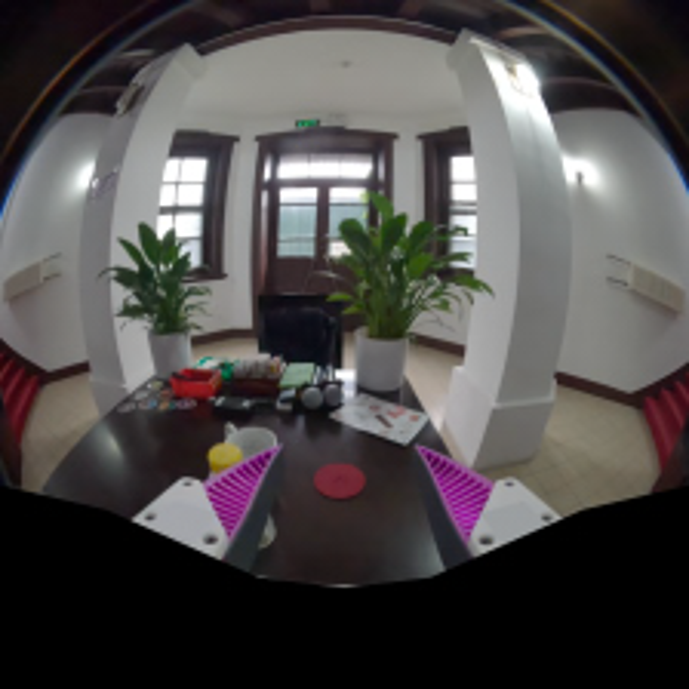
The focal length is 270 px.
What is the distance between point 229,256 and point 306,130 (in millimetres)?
2030

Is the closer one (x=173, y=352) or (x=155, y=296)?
(x=155, y=296)

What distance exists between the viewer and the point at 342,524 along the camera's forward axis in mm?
339

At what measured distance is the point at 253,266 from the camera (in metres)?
3.315

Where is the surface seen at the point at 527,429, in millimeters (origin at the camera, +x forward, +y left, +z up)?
(1215, -1039, -488)

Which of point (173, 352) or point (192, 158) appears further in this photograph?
point (192, 158)

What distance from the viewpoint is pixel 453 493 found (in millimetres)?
98

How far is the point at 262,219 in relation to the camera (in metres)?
3.212

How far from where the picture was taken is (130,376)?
121.0 centimetres

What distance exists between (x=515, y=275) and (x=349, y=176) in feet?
10.384

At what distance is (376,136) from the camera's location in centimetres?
273.8

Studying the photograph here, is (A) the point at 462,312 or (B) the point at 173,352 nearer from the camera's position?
(B) the point at 173,352

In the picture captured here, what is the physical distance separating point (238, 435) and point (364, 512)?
25.3 centimetres

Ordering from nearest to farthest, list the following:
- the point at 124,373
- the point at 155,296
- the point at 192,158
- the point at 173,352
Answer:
the point at 155,296 → the point at 173,352 → the point at 124,373 → the point at 192,158

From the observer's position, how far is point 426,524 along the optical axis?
331 millimetres

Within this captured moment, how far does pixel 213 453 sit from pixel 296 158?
13.414 feet

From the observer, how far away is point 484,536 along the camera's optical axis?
2.43 inches

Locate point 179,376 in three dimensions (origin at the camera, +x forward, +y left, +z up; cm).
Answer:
(64.2, 45.9, -9.2)

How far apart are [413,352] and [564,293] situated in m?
2.245

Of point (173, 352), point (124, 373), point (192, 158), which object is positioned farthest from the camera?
point (192, 158)

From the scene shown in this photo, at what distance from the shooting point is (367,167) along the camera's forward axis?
3271 mm

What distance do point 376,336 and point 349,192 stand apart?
3.382 m

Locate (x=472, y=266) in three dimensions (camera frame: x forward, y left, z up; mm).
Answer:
(2907, -1532, 937)
